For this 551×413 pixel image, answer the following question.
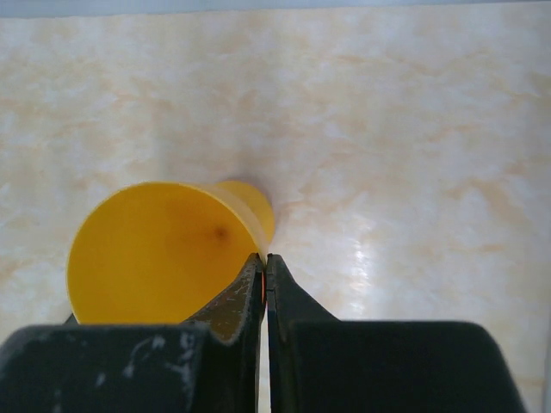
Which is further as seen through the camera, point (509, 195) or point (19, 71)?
point (19, 71)

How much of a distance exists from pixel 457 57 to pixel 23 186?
1.388 feet

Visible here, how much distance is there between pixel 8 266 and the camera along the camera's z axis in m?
0.345

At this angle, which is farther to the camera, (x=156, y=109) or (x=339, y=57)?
(x=156, y=109)

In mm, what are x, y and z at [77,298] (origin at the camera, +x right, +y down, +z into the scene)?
(-87, 39, 146)

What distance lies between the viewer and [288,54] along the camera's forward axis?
11.64 inches

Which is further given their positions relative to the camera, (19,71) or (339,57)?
(19,71)

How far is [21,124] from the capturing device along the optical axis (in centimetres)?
32.6

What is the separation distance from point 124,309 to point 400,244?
23.6 centimetres

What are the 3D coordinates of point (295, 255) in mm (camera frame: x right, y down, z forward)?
(19, 44, 316)

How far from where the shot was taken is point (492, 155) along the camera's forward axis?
0.951 feet

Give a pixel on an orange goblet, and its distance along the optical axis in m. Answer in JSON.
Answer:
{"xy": [156, 249], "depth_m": 0.192}

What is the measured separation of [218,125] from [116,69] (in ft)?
0.359

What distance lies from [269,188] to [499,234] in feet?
0.686

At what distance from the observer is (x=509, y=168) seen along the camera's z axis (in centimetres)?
29.0

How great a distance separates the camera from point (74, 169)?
32.6 centimetres

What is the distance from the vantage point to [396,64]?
0.946 feet

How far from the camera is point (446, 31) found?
282 mm
